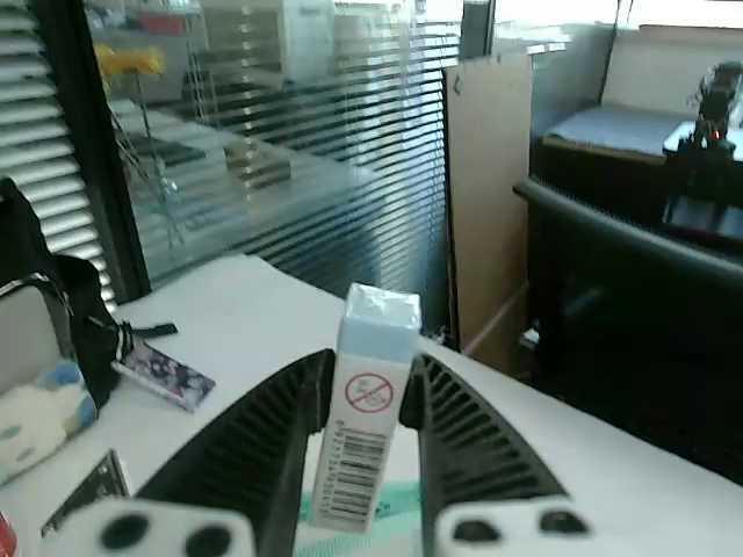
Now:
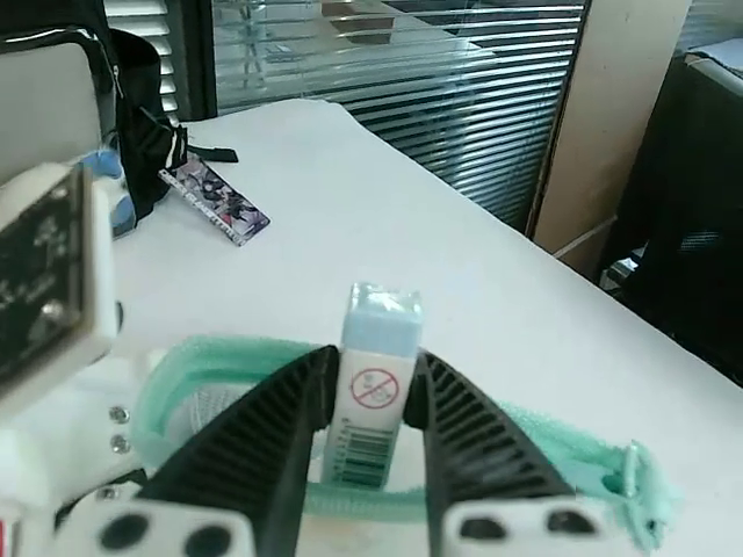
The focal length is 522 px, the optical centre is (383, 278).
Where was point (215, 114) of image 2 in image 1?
[149, 290]
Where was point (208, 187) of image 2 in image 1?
[156, 366]
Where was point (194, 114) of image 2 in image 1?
[130, 295]
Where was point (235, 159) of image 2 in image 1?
[174, 330]
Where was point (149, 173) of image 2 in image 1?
[103, 369]
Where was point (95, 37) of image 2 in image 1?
[47, 278]
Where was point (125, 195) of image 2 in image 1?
[86, 394]
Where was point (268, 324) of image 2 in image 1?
hidden
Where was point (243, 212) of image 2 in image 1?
[190, 381]
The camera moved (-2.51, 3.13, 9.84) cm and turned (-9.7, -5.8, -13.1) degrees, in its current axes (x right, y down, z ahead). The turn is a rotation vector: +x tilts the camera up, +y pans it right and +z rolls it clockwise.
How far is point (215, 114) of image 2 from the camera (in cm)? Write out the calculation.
Match in image 1: (149, 290)
Lens distortion: small
Without the rotation = (149, 290) rotated by (9.7, 5.8, 13.1) degrees = (219, 156)
Shift in y = 156 - 114 = 42 px
Pixels from centre = 156 - 278 = -122 px
Depth = (focal length · move down - pixels from centre · move ahead) / shift = (522 · 3.13 - (-122) · 9.84) / 42 = (1633.86 - (-1200.48)) / 42 = 2834.34 / 42 = 67.5 cm
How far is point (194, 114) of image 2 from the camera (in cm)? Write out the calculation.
Match in image 1: (130, 295)
Lens distortion: small
Without the rotation = (130, 295) rotated by (9.7, 5.8, 13.1) degrees = (201, 157)
Shift in y = 157 - 114 = 43 px
Pixels from centre = 157 - 278 = -121 px
Depth = (focal length · move down - pixels from centre · move ahead) / shift = (522 · 3.13 - (-121) · 9.84) / 43 = (1633.86 - (-1190.64)) / 43 = 2824.5 / 43 = 65.7 cm
